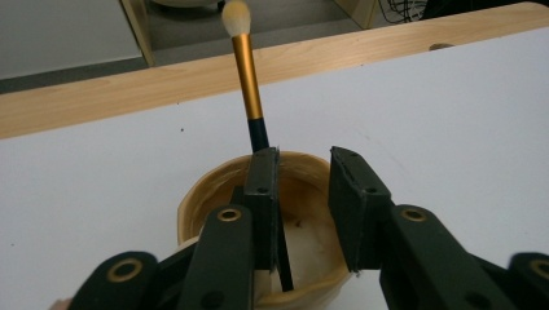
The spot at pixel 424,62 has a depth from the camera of thirty-one centimetres.
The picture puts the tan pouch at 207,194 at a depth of thirteen centimetres.
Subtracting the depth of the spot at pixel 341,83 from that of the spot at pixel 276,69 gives five centimetres.
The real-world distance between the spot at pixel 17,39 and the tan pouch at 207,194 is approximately one hundred thirty-seven centimetres.
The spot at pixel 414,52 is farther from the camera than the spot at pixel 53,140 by thirteen centimetres.
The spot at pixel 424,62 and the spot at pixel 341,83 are eleven centimetres apart.
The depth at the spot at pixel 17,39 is one hundred four centimetres.
